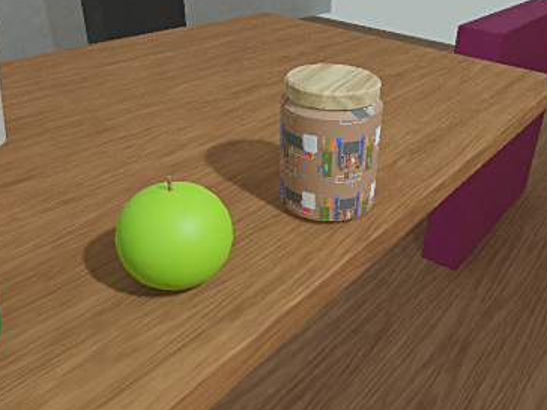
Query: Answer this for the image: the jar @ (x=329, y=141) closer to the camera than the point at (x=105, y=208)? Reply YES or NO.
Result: YES
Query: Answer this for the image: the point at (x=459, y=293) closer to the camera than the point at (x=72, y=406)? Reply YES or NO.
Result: NO
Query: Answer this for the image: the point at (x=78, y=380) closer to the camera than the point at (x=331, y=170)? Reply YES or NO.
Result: YES
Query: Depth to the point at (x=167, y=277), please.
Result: ~352mm
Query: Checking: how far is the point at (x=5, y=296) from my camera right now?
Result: ~383mm
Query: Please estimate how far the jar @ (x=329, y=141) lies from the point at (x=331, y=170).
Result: ~24mm
